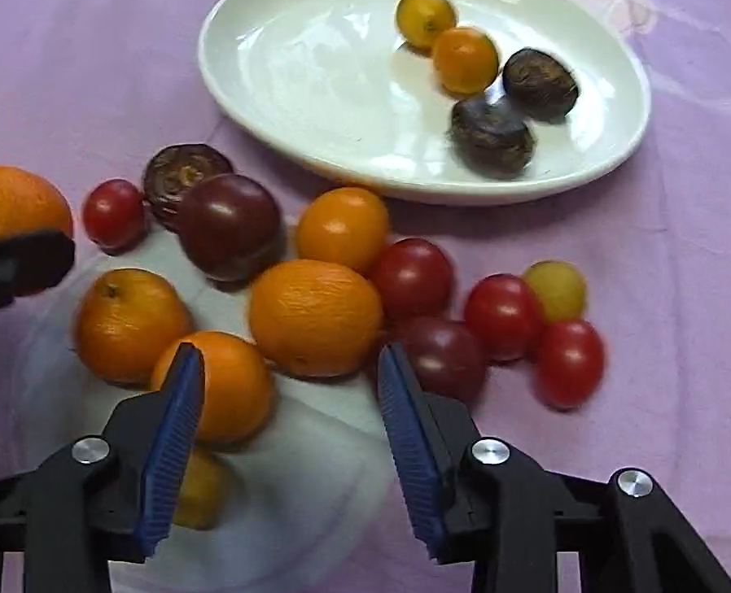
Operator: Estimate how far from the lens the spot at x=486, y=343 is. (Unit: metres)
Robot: The depth is 0.163 metres.
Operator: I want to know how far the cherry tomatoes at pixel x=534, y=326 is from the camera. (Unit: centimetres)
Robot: 16.4 centimetres.
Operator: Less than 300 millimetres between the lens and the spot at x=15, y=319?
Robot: yes
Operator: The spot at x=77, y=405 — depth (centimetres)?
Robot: Approximately 16.4 centimetres.
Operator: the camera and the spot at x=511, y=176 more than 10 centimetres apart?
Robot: yes
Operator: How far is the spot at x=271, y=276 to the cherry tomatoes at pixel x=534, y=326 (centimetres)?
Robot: Approximately 8.9 centimetres.
